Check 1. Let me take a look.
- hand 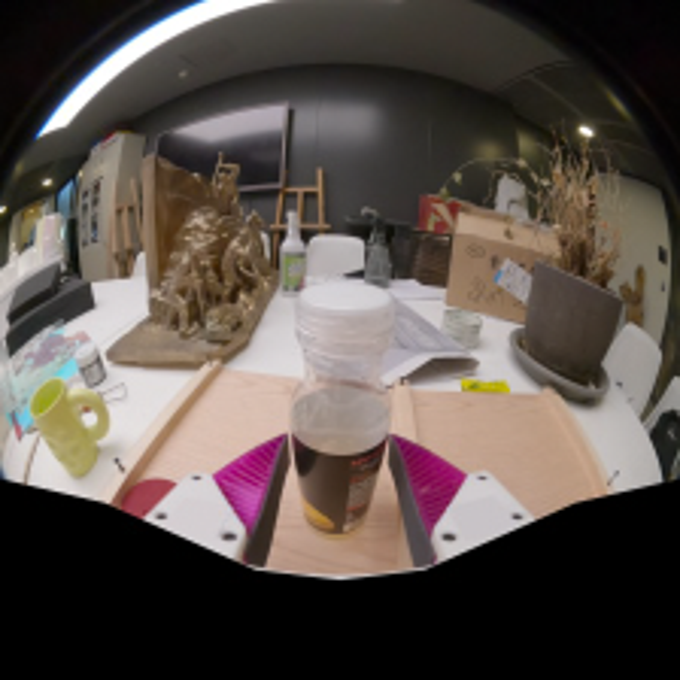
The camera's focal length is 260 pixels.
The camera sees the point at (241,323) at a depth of 450 mm.
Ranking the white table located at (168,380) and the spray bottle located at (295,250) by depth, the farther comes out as the spray bottle.
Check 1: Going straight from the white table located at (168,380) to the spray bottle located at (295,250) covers 451 mm.
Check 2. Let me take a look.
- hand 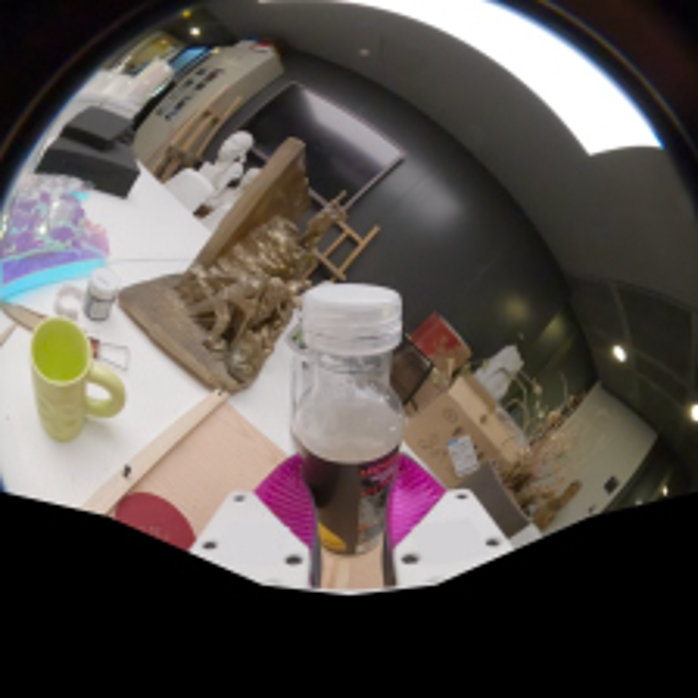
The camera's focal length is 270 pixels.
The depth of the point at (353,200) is 2074 mm.
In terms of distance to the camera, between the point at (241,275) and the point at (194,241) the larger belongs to the point at (194,241).
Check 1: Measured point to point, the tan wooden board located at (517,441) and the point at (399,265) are 1935 mm apart.
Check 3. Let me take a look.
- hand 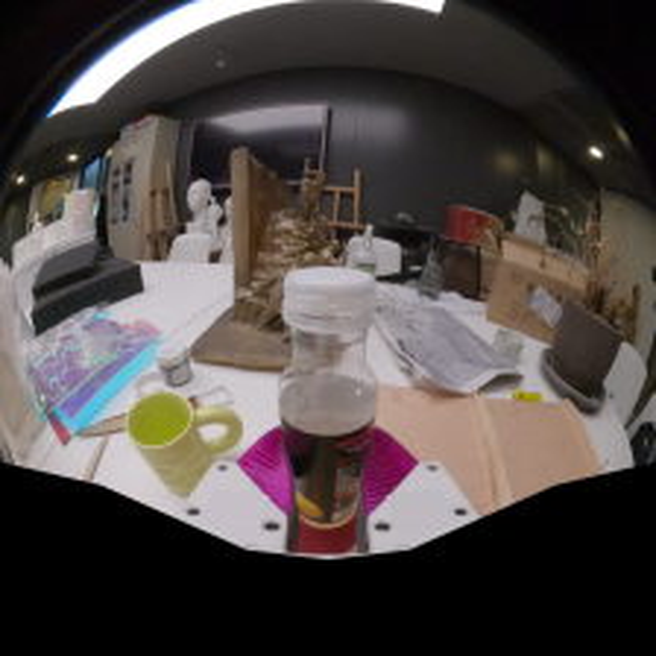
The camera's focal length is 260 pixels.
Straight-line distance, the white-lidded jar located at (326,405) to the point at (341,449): 23 mm.
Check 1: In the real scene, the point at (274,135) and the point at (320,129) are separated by 403 mm, point to point.
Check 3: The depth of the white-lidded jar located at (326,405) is 95 mm.
